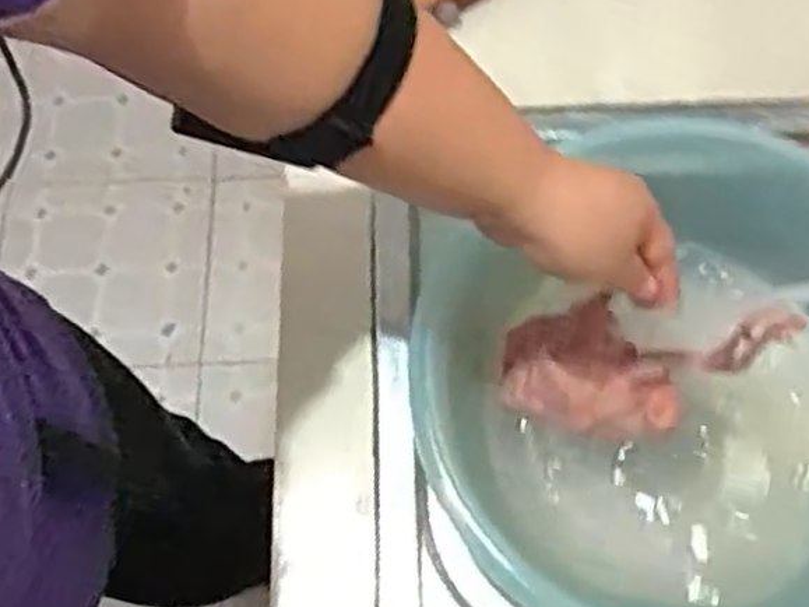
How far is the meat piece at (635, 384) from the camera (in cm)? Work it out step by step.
Endpoints: (502, 395), (804, 316)
Real size ~ 20.1 cm
Size in pixels = sqrt((804 - 502)**2 + (395 - 316)**2) = 312 px
Focal length ~ 960 px
Depth = focal length * real size / size in pixels = 960 * 20.1 / 312 = 61.8 cm
